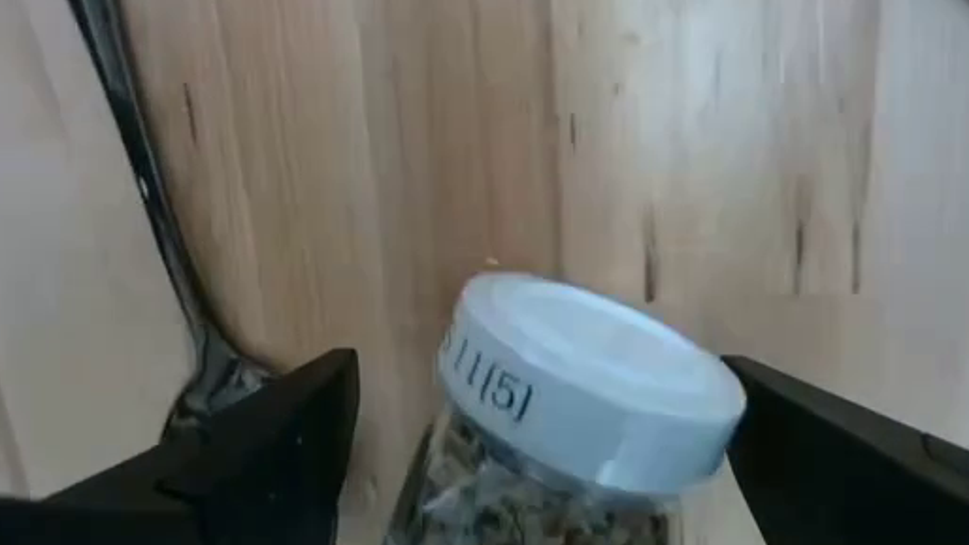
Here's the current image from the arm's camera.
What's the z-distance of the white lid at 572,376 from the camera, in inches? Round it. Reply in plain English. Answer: The estimated depth of the white lid at 572,376 from the camera is 3 in.
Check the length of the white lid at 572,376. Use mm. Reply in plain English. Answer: Physically, the white lid at 572,376 is about 42 mm in length.
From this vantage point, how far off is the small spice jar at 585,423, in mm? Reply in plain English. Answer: In camera coordinates, the small spice jar at 585,423 has a depth of 79 mm.
